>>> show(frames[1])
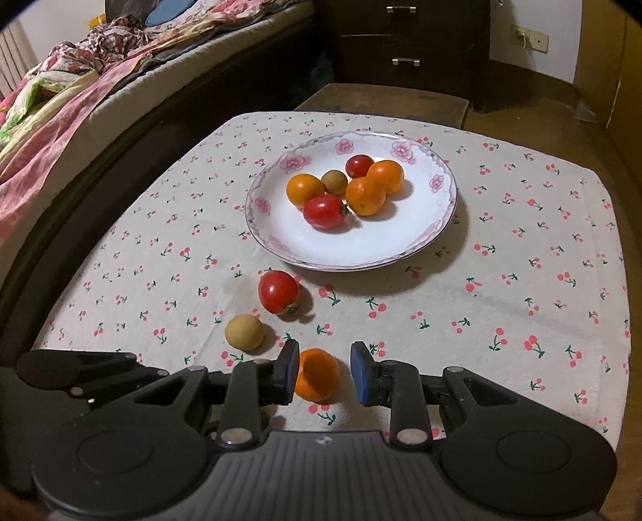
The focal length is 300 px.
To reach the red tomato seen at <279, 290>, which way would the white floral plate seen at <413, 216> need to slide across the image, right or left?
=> left
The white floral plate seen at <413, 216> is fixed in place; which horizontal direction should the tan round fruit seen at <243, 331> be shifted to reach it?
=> right
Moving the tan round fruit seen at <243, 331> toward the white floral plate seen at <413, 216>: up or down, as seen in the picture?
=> up
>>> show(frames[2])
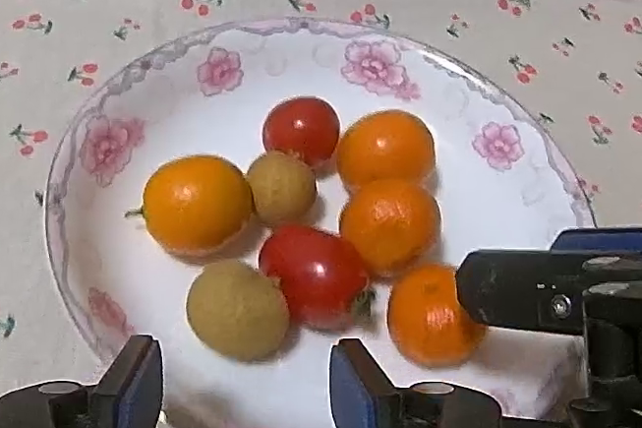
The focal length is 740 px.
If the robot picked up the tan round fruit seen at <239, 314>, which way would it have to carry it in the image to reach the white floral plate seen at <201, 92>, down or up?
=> up
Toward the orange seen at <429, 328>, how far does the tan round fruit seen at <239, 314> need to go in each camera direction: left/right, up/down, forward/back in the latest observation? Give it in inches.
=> 2.3 inches right; 0.2 inches down; 0.1 inches forward
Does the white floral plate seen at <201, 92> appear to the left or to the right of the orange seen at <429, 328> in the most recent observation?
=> left
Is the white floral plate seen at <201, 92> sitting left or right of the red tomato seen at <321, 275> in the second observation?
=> left
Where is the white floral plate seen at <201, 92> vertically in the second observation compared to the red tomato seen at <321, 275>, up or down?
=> up
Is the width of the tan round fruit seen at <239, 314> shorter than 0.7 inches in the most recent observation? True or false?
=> false
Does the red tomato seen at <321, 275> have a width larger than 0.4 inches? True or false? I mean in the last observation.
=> true
